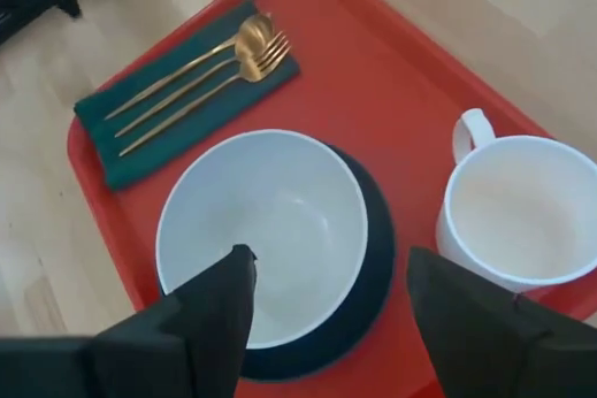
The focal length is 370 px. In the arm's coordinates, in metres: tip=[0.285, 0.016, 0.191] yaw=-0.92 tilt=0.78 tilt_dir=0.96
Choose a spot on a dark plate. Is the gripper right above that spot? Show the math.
Dark plate: at (375, 276)
Going straight down, the gripper lands at: (387, 319)
Error right in the image ≈ -0.002 m
Error up in the image ≈ 0.025 m
Image right, in the arm's axes = (cos(yaw), sin(yaw)) = (cos(-0.92), sin(-0.92)) = (0.606, -0.796)
Image up, in the arm's axes = (-sin(yaw), cos(yaw)) = (0.796, 0.606)
Move = error right × image right + error up × image up = -0.002 × (0.606, -0.796) + 0.025 × (0.796, 0.606) = (0.019, 0.017) m
Goal = tip + move = (0.285, 0.016) + (0.019, 0.017) = (0.304, 0.033) m
Length of the move = √(0.019² + 0.017²) = 0.025 m
Lined up (within 0.02 m)? 0.025 ≥ 0.02, so no
